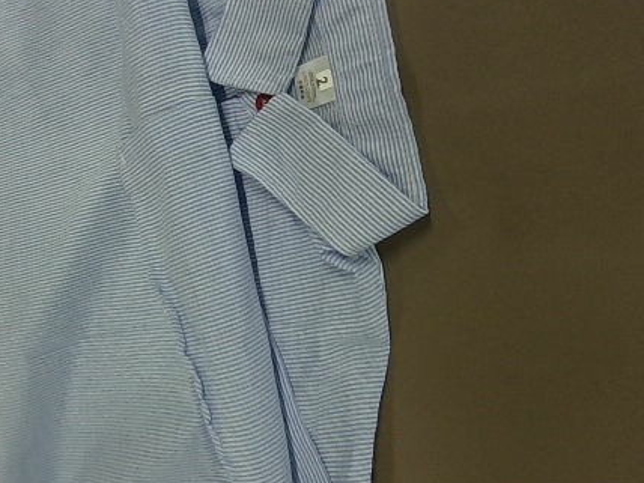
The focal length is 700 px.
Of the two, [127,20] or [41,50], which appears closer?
[127,20]

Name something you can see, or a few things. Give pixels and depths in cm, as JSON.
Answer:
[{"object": "shirt", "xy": [109, 224], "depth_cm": 44.0}]

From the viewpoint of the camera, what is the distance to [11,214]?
484mm

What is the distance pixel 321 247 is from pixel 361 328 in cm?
4.7

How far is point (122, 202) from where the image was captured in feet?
1.44

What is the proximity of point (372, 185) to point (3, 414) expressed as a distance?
33.5 centimetres

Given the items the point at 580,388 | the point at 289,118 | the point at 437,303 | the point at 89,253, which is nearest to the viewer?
the point at 580,388

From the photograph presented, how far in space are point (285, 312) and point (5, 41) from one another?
0.29 meters

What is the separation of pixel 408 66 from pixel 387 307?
0.407ft

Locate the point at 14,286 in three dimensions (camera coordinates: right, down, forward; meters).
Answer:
(-0.222, 0.033, 0.488)

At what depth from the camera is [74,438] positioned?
466 mm

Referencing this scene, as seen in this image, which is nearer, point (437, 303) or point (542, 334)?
point (542, 334)

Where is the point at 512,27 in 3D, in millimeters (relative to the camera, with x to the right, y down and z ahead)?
(89, -100, 331)

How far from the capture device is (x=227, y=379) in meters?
0.38

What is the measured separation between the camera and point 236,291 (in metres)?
0.38

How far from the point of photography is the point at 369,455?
372mm

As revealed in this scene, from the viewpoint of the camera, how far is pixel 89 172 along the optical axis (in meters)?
0.45

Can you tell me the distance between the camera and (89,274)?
0.45 meters
